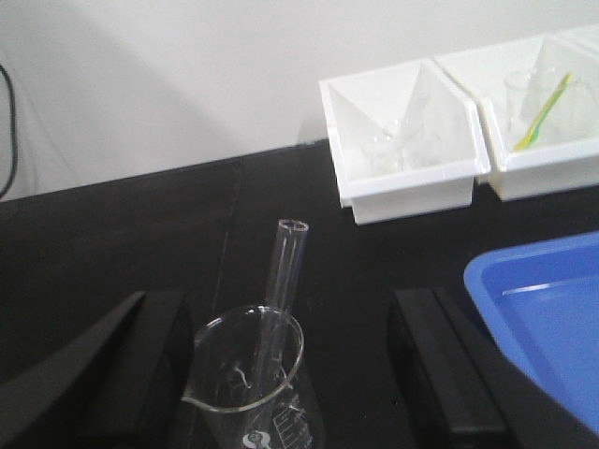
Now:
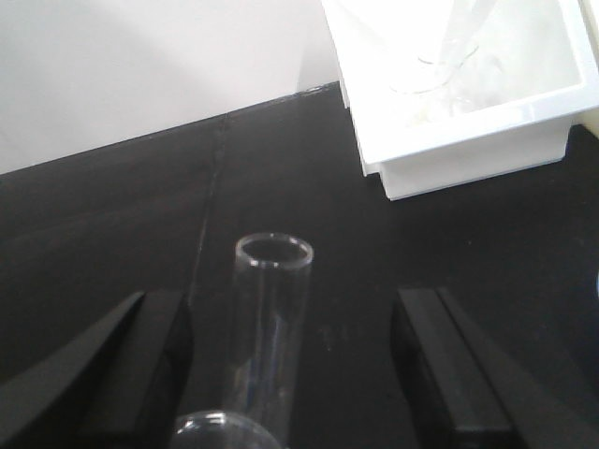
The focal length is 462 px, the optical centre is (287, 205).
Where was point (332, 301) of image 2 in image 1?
[314, 285]
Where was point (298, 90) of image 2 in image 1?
[297, 143]
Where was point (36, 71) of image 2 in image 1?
[100, 115]
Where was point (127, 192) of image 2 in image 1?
[166, 210]
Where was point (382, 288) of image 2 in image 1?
[346, 278]
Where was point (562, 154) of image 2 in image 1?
[470, 202]
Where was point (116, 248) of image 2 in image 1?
[161, 248]
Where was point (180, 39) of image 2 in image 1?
[212, 100]
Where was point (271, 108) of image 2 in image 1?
[277, 155]
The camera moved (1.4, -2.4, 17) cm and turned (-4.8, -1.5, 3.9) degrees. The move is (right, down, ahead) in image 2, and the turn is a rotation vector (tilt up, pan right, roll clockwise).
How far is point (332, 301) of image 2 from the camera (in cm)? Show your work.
Same point in image 1: (314, 285)
Lens distortion: small
Corrected for the turn = (314, 285) rotated by (4.8, 1.5, -3.9) degrees = (330, 243)
Parallax in y = 243 - 301 = -58 px
Pixels from centre = 243 - 205 = 38 px
Depth = (focal length * move down - pixels from centre * move ahead) / parallax = (462 * (-2.4) - 38 * 17) / (-58) = (-1108.8 - 646) / (-58) = -1754.8 / (-58) = 30.3 cm
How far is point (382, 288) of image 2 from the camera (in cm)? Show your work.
Same point in image 1: (346, 278)
Lens distortion: small
Corrected for the turn = (346, 278) rotated by (4.8, 1.5, -3.9) degrees = (361, 234)
Parallax in y = 234 - 288 = -54 px
Pixels from centre = 234 - 205 = 29 px
Depth = (focal length * move down - pixels from centre * move ahead) / parallax = (462 * (-2.4) - 29 * 17) / (-54) = (-1108.8 - 493) / (-54) = -1601.8 / (-54) = 29.7 cm
